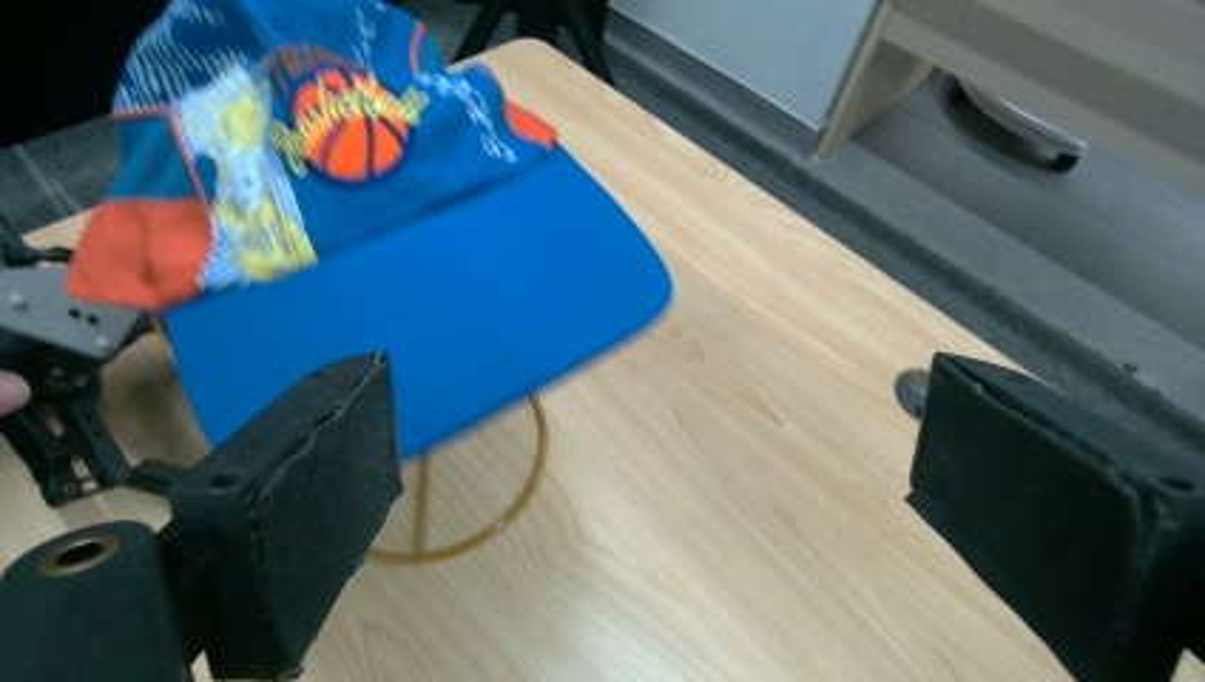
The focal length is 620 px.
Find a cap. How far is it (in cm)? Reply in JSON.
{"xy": [353, 211], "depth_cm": 17.5}
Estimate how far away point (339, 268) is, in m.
0.176
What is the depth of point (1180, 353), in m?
1.350
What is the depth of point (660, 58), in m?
1.749
